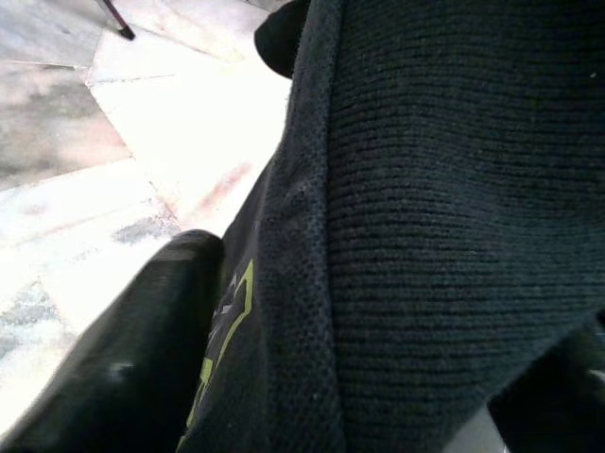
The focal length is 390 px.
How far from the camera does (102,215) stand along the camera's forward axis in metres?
0.815

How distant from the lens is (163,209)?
0.857 m

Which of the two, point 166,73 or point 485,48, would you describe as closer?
point 485,48

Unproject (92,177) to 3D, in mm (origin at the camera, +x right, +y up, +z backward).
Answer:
(-471, 104, -839)

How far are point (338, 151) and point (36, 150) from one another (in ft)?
3.218

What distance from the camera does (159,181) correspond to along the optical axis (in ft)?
2.891

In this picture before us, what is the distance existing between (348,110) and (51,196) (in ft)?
3.006

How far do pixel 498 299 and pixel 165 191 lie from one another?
0.897m

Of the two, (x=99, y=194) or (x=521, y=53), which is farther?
(x=99, y=194)

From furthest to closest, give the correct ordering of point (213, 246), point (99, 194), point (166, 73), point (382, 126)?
point (166, 73) > point (99, 194) > point (213, 246) > point (382, 126)

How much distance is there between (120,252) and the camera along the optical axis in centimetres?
79.7

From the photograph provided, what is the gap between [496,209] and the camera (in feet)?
0.199

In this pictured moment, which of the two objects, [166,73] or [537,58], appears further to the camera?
[166,73]

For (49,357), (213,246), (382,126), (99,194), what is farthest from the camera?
(99,194)

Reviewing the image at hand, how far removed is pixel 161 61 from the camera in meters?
1.006

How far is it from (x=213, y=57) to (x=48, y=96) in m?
0.421

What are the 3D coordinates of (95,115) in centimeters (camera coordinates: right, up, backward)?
(-49.5, 25.9, -89.7)

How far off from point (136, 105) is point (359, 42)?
1005 mm

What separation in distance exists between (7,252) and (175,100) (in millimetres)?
506

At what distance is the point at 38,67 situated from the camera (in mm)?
901

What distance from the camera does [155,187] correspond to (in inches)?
34.34

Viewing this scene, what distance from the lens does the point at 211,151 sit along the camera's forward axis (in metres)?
0.949

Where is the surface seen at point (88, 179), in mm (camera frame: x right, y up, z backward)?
(-477, 100, -835)
